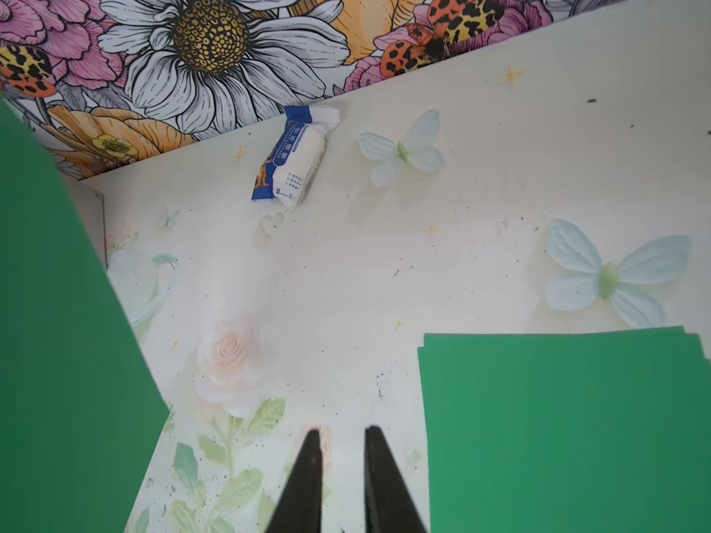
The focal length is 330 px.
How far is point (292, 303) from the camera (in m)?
0.392
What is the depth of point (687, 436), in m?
0.245
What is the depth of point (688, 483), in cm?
23.7
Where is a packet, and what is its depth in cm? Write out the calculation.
Position in the image: (291, 165)
Edge pixels: (278, 198), (315, 106)
Size in pixels = √((315 − 278)² + (198 − 106)²) = 99 px
Physical size ≈ 13.1 cm
Distance = focal length × physical size / size in pixels = 330 × 13.1 / 99 = 43.7 cm
